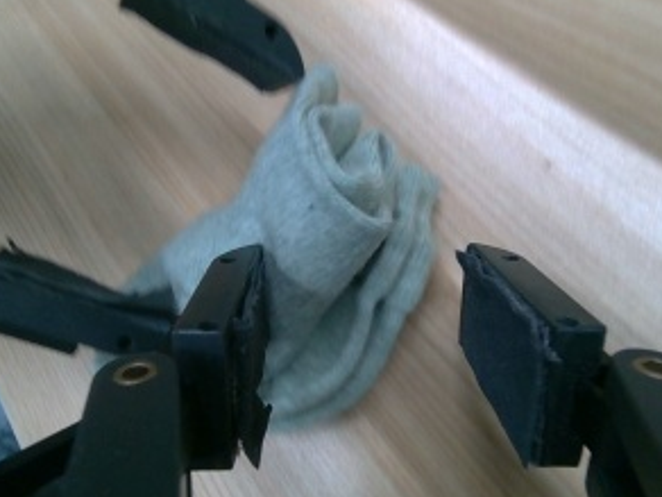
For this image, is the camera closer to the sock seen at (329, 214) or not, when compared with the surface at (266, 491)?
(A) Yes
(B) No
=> (A) Yes
